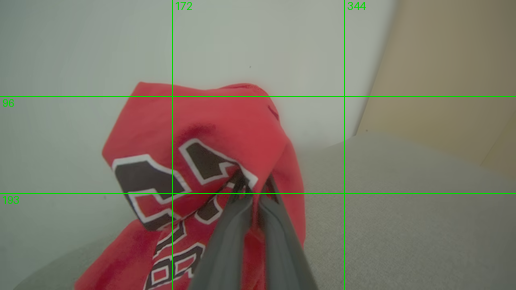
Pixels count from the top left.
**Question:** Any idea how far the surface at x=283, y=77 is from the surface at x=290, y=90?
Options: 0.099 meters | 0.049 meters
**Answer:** 0.049 meters

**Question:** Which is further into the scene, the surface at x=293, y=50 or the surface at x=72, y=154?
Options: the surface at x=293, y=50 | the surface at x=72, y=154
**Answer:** the surface at x=293, y=50

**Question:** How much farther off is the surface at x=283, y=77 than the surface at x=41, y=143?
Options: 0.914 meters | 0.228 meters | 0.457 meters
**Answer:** 0.228 meters

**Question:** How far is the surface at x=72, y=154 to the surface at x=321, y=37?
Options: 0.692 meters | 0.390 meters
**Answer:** 0.692 meters

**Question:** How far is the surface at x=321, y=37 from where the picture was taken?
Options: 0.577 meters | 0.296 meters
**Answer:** 0.577 meters

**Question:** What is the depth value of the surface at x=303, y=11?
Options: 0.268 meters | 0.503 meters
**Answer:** 0.503 meters

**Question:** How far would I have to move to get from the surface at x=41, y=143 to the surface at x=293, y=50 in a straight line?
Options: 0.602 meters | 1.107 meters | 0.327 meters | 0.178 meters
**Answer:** 0.602 meters

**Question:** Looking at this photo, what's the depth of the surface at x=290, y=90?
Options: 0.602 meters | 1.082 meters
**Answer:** 0.602 meters

